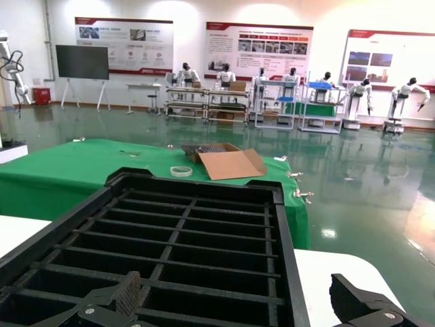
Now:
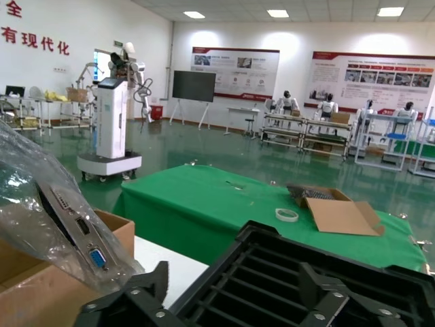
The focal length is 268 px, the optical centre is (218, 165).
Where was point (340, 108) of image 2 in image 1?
[237, 77]
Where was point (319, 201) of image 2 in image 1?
[211, 154]
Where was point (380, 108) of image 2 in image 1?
[271, 75]
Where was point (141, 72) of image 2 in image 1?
[4, 43]
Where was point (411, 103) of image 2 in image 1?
[294, 69]
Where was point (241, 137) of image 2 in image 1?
[146, 114]
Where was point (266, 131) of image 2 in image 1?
[170, 105]
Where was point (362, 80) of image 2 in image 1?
[253, 49]
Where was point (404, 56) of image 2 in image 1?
[284, 27]
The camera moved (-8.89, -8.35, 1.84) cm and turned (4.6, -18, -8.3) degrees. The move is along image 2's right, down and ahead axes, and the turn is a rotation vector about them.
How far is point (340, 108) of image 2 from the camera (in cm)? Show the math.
In image 1: (237, 77)
Lens distortion: small
Corrected for the turn = (237, 77) rotated by (-4.6, 18, 8.3) degrees = (337, 104)
Shift in y = 104 - 108 = -4 px, too small to triangulate
Estimated depth ≈ 628.0 cm
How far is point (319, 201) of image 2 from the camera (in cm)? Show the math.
In image 1: (211, 154)
Lens distortion: small
Corrected for the turn = (211, 154) rotated by (-4.6, 18, 8.3) degrees = (297, 181)
Shift in x = 297 - 319 = -22 px
Pixels from centre = 297 - 218 = 79 px
Depth = (focal length × move right - pixels from centre × move ahead) / shift = (268 × (-8.89) - 79 × 1.84) / (-22) = (-2382.52 - 145.36) / (-22) = -2527.88 / (-22) = 114.9 cm
